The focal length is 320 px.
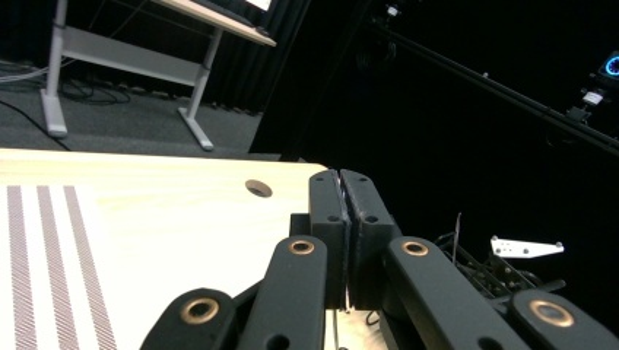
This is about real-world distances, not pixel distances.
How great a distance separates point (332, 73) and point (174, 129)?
3.473ft

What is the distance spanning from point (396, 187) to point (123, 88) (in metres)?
1.91

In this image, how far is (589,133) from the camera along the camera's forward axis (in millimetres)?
1002

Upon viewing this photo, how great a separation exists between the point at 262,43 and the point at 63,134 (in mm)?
1058

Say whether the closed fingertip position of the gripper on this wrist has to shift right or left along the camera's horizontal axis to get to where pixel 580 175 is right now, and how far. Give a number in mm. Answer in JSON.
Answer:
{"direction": "right", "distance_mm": 905}

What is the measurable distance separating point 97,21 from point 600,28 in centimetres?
227.1

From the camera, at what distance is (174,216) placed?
0.40 meters

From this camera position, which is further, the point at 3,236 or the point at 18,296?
the point at 3,236

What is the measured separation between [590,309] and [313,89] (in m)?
1.46

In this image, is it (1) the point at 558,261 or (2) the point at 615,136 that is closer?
(2) the point at 615,136

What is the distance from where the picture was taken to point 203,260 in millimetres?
359

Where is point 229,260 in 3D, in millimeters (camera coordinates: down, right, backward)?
(101, -95, -377)

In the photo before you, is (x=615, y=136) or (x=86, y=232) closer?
(x=86, y=232)

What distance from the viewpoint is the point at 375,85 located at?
1653 mm

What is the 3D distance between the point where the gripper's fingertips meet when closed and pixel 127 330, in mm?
249

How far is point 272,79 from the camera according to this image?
106.54 inches

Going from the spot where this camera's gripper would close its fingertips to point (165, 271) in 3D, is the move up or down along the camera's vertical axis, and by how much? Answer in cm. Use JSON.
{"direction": "down", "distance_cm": 9.2}

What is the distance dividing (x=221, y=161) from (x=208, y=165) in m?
0.04

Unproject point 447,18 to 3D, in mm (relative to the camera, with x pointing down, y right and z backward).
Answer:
(-684, 599, -1368)

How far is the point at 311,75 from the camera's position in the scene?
1669 mm

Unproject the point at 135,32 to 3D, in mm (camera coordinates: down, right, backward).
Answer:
(-851, -1041, -1875)

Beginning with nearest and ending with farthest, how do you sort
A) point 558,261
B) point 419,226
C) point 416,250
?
1. point 416,250
2. point 558,261
3. point 419,226

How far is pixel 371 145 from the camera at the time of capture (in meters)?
1.68

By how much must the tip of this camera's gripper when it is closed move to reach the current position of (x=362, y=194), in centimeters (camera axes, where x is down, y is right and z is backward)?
(-0.2, 0.6, 2.0)

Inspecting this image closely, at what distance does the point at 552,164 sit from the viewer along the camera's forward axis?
43.91 inches

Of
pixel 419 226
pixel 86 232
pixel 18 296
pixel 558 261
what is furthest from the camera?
pixel 419 226

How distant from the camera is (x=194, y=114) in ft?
7.03
